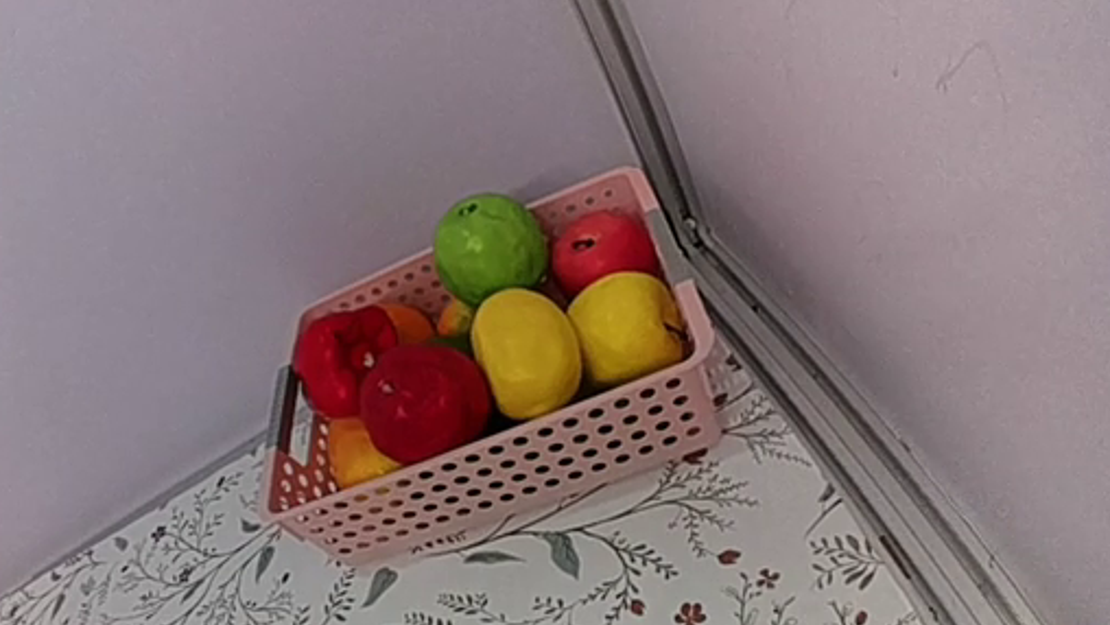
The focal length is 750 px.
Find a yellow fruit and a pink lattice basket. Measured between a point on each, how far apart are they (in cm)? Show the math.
Yellow fruit: pixel (523, 335), depth ≈ 41.8 cm
Pink lattice basket: pixel (619, 433), depth ≈ 41.1 cm
Difference across the image ≈ 7.7 cm
Depth difference = 41.8 - 41.1 = 0.7 cm
Distance = √(difference across the image² + depth difference²) = √(7.7² + 0.7²) = 7.7 cm
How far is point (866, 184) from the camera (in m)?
0.307
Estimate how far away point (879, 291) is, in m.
0.351
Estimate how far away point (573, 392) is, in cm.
42.6
